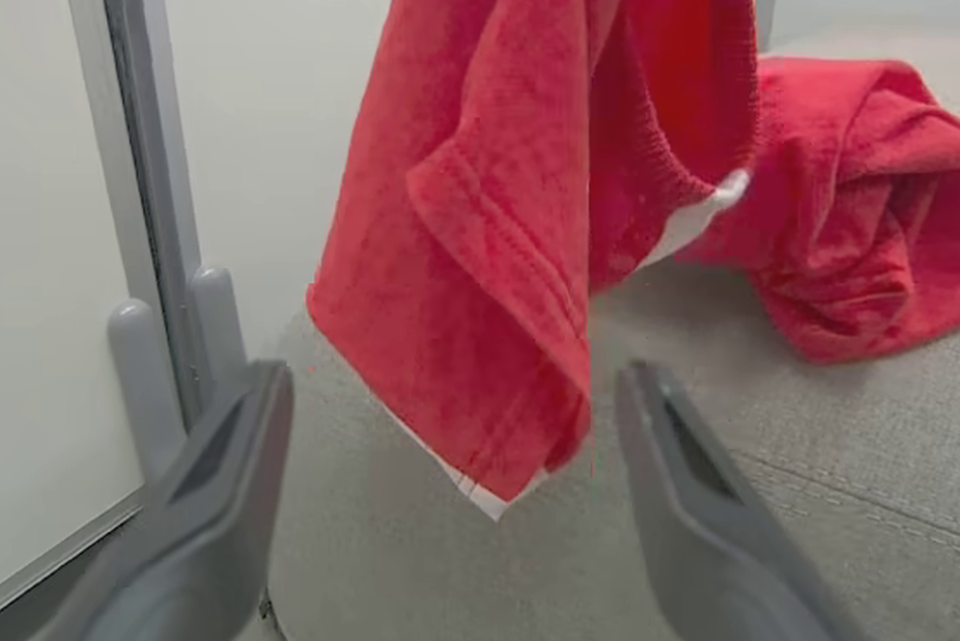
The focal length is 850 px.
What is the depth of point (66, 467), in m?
0.630
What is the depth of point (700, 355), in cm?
34.6
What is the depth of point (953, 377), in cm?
31.4
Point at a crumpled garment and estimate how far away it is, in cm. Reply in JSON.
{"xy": [879, 213], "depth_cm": 31.6}
